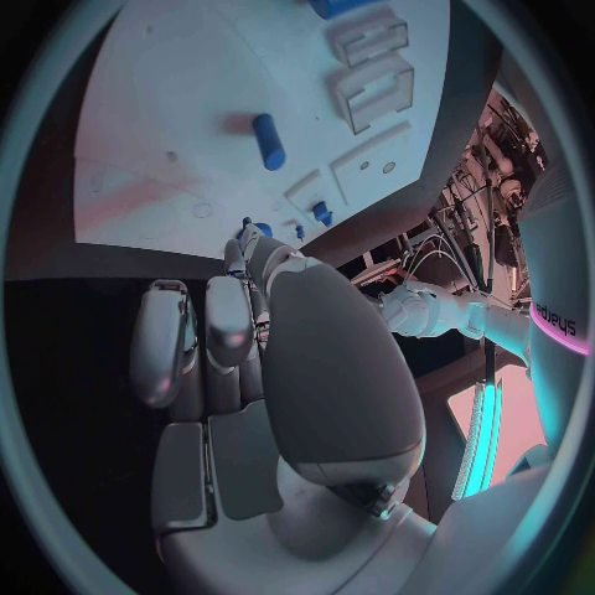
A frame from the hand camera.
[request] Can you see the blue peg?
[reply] yes
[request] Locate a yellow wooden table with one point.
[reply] no yellow wooden table in view
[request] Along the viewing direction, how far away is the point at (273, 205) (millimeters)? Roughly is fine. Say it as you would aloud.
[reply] two hundred twenty-one millimetres
